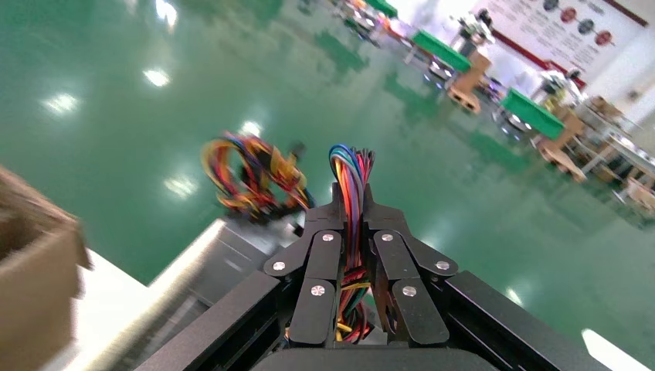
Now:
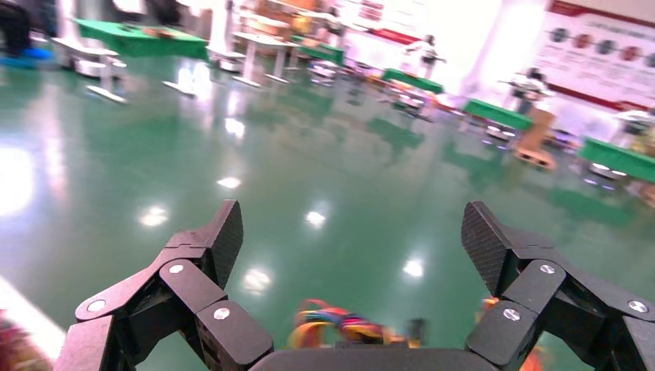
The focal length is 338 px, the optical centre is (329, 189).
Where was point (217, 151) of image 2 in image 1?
[144, 36]
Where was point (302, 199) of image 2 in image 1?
[240, 104]
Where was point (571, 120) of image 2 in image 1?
[504, 70]
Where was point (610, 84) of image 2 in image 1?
[544, 42]
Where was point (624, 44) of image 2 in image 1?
[566, 4]
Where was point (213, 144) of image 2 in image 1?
[140, 26]
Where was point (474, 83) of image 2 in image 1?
[428, 14]
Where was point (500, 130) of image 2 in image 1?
[441, 68]
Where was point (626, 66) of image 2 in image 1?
[561, 27]
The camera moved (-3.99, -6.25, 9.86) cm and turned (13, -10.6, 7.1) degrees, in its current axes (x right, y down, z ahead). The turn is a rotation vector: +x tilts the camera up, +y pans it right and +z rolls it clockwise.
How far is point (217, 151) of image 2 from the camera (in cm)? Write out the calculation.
Same point in image 1: (144, 36)
Lens distortion: small
With the camera's turn undone = (144, 36) rotated by (-13, 10.6, -7.1) degrees = (217, 146)
Shift in y = 146 - 151 = -5 px, too small to triangulate
Estimated depth: about 259.0 cm
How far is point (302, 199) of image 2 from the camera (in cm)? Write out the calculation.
Same point in image 1: (240, 104)
Lens distortion: small
With the camera's turn undone = (240, 104) rotated by (-13, 10.6, -7.1) degrees = (301, 191)
Shift in y = 191 - 199 = -8 px, too small to triangulate
Estimated depth: about 234.0 cm
